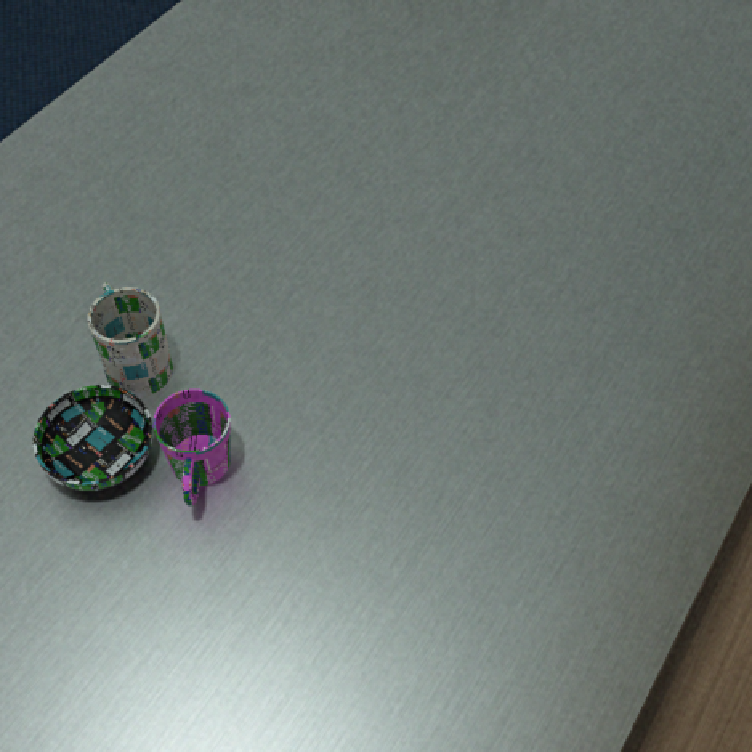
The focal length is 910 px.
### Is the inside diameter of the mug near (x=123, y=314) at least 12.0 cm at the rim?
no

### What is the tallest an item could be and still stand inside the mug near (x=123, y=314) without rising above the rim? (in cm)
approx. 9.3 cm

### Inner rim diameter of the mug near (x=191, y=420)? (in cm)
approx. 7.4 cm

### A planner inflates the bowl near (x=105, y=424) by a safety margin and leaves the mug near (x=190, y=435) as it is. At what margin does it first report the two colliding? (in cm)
approx. 1.1 cm

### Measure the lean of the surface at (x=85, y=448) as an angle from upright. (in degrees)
approx. 90°

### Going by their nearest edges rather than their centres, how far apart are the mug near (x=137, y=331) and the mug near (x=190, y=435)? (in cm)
approx. 6.8 cm

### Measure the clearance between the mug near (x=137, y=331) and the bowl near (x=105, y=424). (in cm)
approx. 1.6 cm

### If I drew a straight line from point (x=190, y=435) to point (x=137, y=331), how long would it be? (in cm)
approx. 14.8 cm

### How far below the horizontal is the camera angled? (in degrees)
approx. 53°

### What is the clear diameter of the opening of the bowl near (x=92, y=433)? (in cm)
approx. 11.9 cm

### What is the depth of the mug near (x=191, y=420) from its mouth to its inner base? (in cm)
approx. 7.4 cm

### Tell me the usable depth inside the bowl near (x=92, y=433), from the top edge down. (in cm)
approx. 3.7 cm

